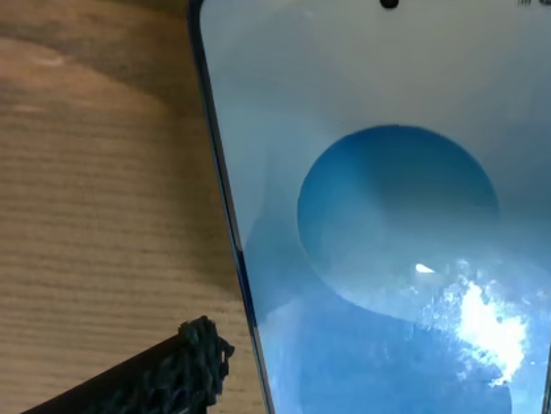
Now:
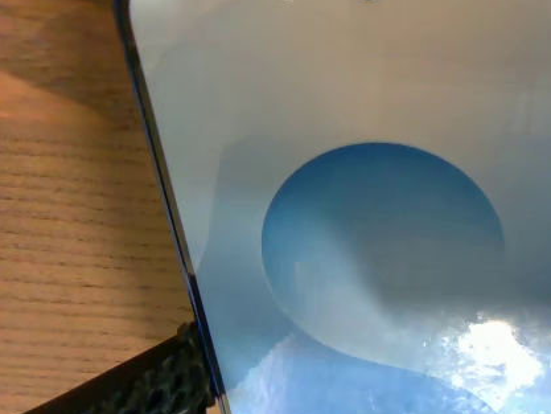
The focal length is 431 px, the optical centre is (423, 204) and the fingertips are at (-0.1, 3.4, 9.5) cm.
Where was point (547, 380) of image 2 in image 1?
[536, 331]
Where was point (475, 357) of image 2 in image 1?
[475, 312]
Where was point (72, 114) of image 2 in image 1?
[143, 103]
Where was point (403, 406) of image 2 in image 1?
[413, 357]
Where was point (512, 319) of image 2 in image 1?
[505, 278]
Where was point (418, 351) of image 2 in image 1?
[427, 306]
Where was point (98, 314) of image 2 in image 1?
[153, 276]
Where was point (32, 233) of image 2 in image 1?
[102, 205]
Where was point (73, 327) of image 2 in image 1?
[131, 288]
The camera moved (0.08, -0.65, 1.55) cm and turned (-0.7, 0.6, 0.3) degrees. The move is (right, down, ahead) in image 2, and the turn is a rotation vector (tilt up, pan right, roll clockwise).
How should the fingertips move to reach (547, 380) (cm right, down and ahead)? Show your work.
In image 1: (536, 331)
Lens distortion: small
Corrected for the turn = (536, 331) rotated by (0.7, -0.6, -0.3) degrees = (531, 324)
Shift in y = 324 − 380 = -56 px
Pixels from centre = 324 − 204 = 120 px
Depth = (focal length × move down − pixels from centre × move ahead) / shift = (431 × (-0.65) − 120 × 1.55) / (-56) = (-280.15 − 186) / (-56) = -466.15 / (-56) = 8.3 cm
Right of the camera = (x − centre x) × depth / focal length = (547 − 423) × 8.3 / 431 = 2.4 cm
Down from the camera = (y − centre y) × depth / focal length = (380 − 204) × 8.3 / 431 = 3.4 cm
Offset = (right, down, depth) − fingertips = (2.4, 3.4, 8.3) − (-0.1, 3.4, 9.5) = (2.5, 0.0, -1.2) cm
Is that point where the fingertips would close? maybe
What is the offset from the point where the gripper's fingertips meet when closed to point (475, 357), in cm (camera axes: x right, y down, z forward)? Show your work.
In image 1: (475, 312)
Lens distortion: small
Corrected for the turn = (475, 312) rotated by (0.7, -0.6, -0.3) degrees = (471, 306)
Shift in y = 306 − 357 = -51 px
Pixels from centre = 306 − 204 = 102 px
Depth = (focal length × move down − pixels from centre × move ahead) / shift = (431 × (-0.65) − 102 × 1.55) / (-51) = (-280.15 − 158.1) / (-51) = -438.25 / (-51) = 8.6 cm
Right of the camera = (x − centre x) × depth / focal length = (475 − 423) × 8.6 / 431 = 1.0 cm
Down from the camera = (y − centre y) × depth / focal length = (357 − 204) × 8.6 / 431 = 3.1 cm
Offset = (right, down, depth) − fingertips = (1.0, 3.1, 8.6) − (-0.1, 3.4, 9.5) = (1.1, -0.3, -0.9) cm
Is that point where the fingertips would close? yes
